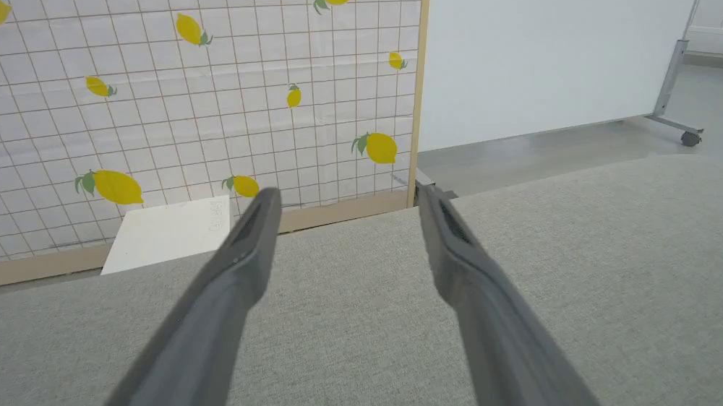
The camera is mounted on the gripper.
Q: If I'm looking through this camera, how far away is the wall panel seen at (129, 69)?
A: about 606 millimeters
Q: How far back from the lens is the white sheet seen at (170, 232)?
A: about 696 millimeters
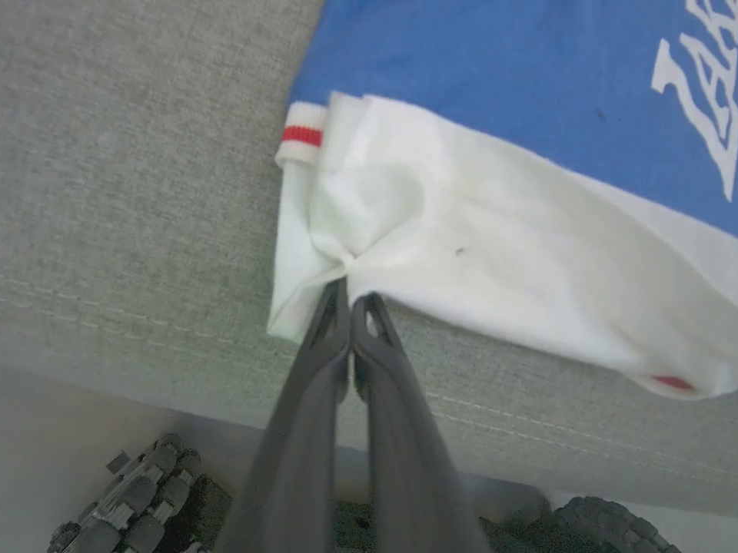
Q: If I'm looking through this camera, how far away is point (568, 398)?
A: about 165 millimeters
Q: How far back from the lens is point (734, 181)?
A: about 178 millimeters
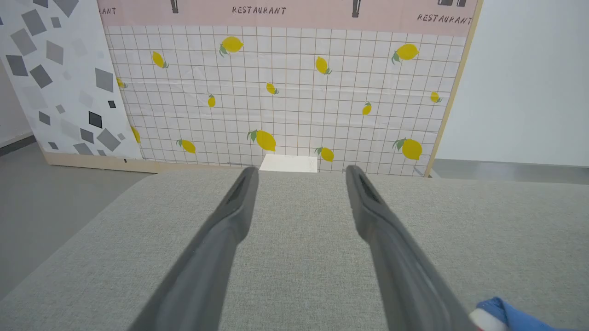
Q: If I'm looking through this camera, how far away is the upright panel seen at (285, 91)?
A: about 847 millimeters
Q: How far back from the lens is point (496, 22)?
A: about 834 millimeters
